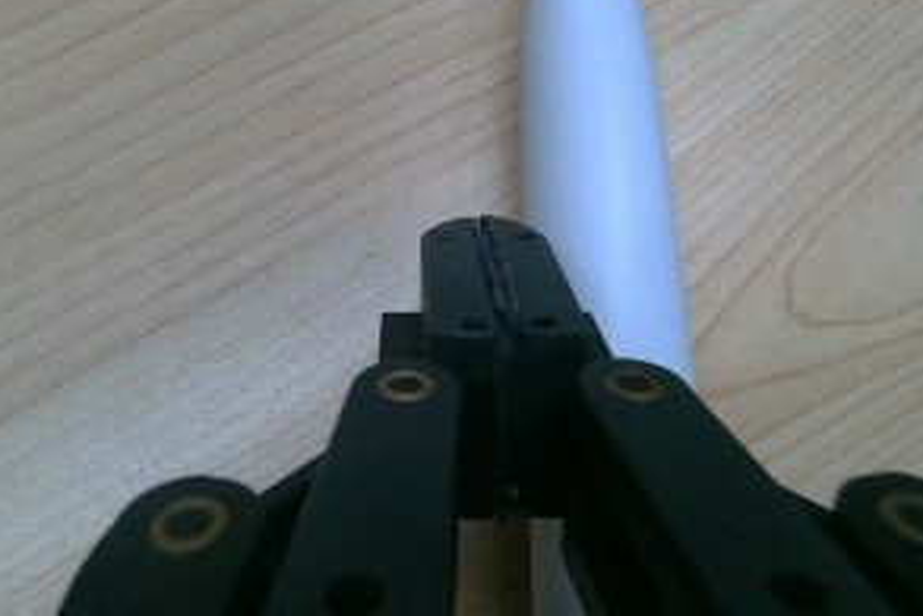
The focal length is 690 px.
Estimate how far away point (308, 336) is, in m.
0.122
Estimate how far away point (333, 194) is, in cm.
13.1
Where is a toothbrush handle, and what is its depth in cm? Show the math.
Pixel: (602, 156)
Endpoints: (522, 132), (660, 114)
Span in the image = √((660 − 522)² + (132 − 114)²) = 139 px
Actual span ≈ 2.4 cm
Distance = focal length × actual span / span in the image = 690 × 2.4 / 139 = 11.9 cm
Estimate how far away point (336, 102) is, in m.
0.139
